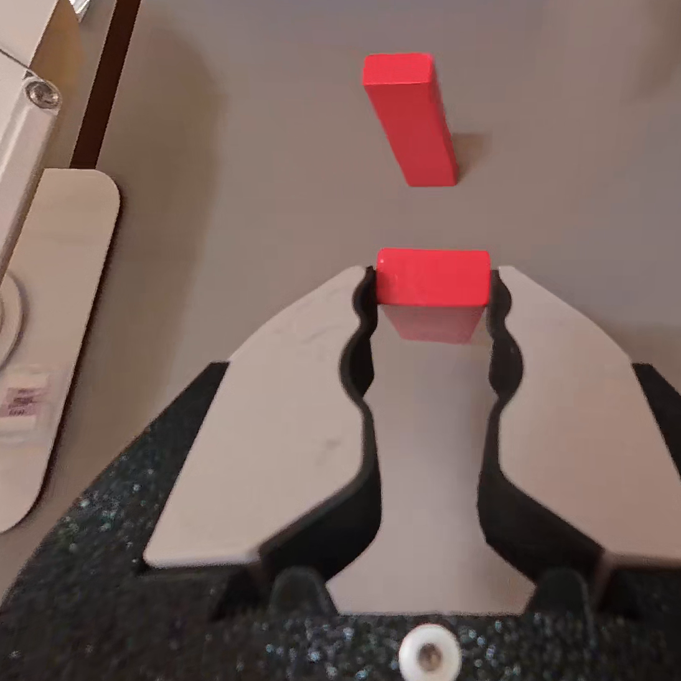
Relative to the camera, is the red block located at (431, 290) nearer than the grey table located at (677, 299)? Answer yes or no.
Yes
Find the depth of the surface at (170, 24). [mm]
383 millimeters
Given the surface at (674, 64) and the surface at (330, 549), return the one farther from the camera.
The surface at (674, 64)
